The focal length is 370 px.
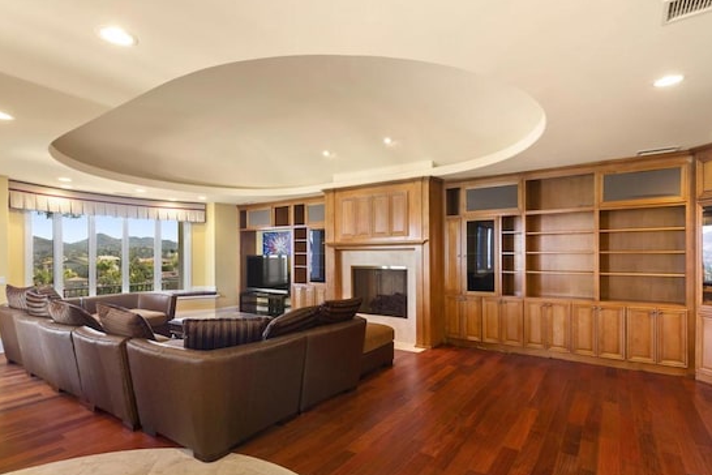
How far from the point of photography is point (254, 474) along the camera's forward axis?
234 centimetres

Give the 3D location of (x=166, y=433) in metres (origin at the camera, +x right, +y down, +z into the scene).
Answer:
(-1.44, 1.49, 2.72)

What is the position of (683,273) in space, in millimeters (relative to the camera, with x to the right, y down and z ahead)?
(3918, 435, 4449)

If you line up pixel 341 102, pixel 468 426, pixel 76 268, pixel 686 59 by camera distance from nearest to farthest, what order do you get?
pixel 686 59 → pixel 468 426 → pixel 341 102 → pixel 76 268

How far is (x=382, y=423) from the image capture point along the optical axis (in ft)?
10.1

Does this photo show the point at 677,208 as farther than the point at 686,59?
Yes

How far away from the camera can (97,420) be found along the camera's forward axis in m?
3.11

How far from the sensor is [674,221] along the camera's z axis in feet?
15.3

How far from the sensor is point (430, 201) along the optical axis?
18.3 feet

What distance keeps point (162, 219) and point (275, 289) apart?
2.82 metres

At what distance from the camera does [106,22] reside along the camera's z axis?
6.13 feet

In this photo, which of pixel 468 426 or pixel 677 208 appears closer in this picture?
pixel 468 426

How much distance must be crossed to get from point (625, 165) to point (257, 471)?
205 inches

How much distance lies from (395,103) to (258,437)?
11.7ft

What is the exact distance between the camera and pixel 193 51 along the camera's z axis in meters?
2.13

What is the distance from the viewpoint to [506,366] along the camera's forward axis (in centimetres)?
468

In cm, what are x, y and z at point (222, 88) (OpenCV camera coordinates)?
(-138, -154, 384)

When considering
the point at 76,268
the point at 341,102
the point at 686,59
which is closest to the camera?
the point at 686,59

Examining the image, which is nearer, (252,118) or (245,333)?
(245,333)

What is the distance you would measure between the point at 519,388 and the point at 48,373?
4985mm

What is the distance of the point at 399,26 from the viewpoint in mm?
1913

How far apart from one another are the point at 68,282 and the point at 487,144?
737 centimetres

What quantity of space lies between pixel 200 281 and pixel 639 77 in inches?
328
